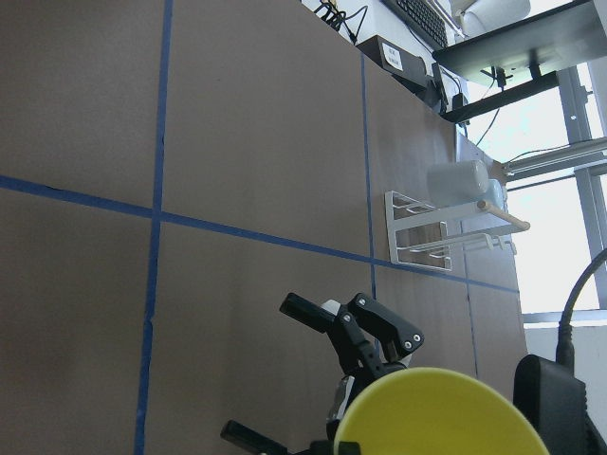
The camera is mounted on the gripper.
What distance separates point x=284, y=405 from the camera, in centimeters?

52.1

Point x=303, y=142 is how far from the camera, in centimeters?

64.2

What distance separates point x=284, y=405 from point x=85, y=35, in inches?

17.5

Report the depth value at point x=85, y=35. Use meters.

0.415

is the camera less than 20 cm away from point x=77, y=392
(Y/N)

N

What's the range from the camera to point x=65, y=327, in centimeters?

35.7

